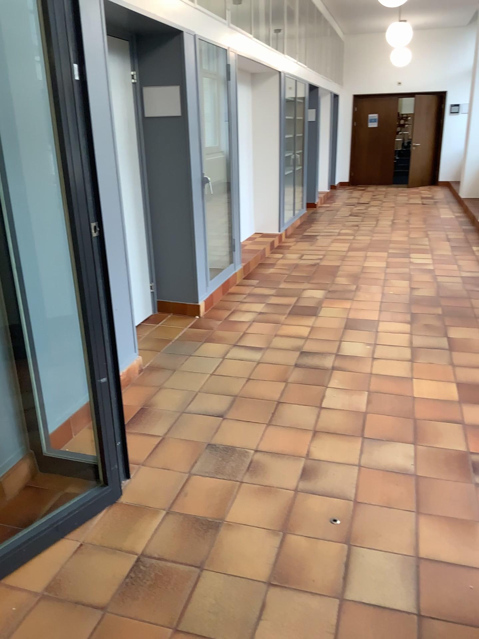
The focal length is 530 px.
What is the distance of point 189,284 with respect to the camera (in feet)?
14.6

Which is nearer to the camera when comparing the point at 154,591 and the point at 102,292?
the point at 154,591

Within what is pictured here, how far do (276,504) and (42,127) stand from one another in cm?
187

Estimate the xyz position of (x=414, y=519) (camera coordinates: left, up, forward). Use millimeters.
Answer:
(-700, -824, 2113)

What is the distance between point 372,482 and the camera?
2350 millimetres

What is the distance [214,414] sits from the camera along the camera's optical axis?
116 inches

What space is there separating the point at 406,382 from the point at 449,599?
1.61m

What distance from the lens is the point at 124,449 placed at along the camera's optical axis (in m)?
2.57

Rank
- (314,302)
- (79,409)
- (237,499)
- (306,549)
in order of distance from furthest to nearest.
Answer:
(314,302), (79,409), (237,499), (306,549)

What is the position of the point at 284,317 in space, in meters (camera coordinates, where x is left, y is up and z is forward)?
(-0.38, -0.04, 4.38)

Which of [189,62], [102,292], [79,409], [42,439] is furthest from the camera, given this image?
[189,62]

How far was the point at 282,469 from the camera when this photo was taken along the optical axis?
246 cm

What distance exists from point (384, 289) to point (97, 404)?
3.45 metres

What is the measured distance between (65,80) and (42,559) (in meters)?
1.70

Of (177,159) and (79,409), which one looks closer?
(79,409)

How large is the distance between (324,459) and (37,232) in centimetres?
171

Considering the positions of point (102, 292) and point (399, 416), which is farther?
point (399, 416)

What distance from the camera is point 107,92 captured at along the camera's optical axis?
2941 mm

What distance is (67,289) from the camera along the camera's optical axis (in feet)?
8.75

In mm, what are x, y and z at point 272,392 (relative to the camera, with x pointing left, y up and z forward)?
(-201, -477, 3186)

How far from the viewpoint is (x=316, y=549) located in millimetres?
1979

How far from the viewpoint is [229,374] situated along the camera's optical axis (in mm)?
3422

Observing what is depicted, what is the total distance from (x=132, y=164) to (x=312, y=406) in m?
2.40
